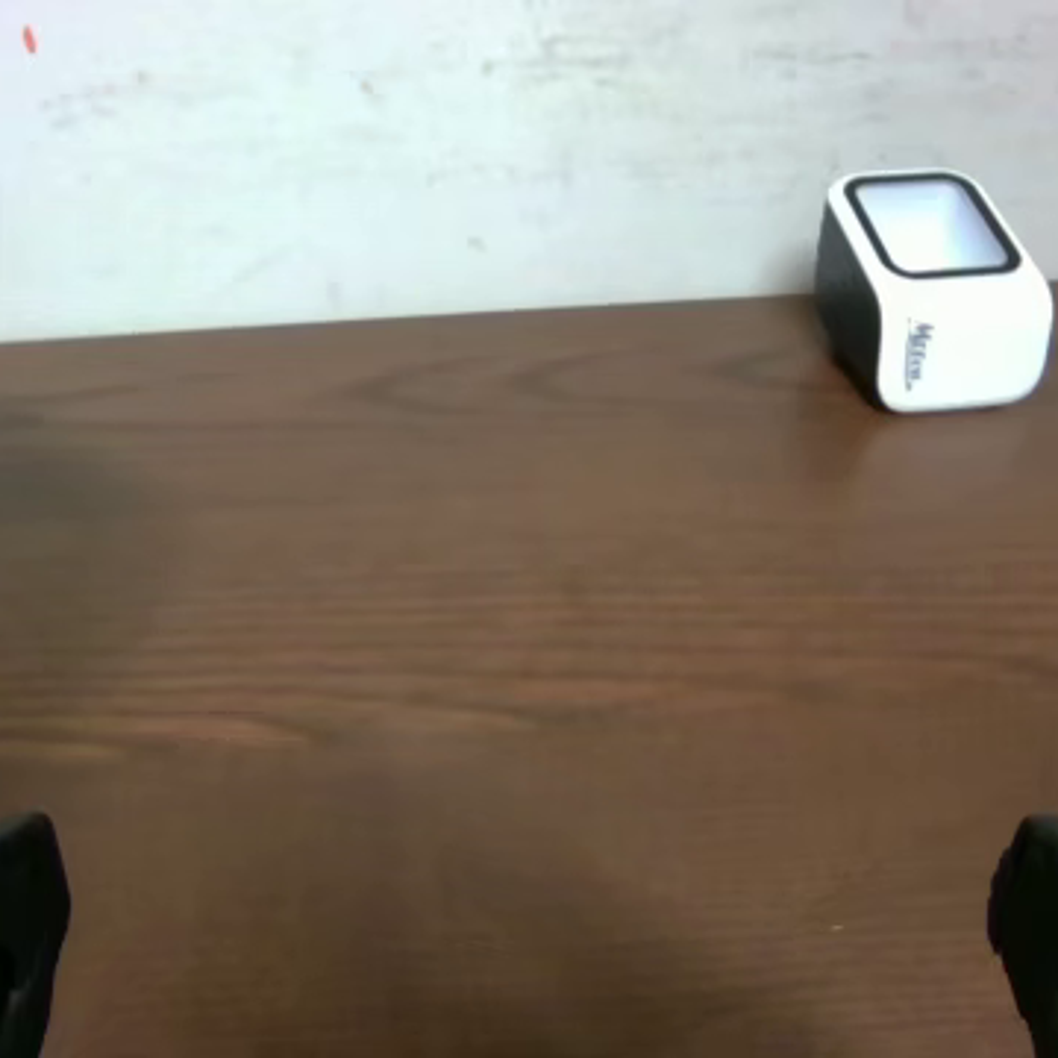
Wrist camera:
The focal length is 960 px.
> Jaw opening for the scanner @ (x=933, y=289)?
0.12 m
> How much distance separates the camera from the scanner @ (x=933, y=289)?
0.45 m
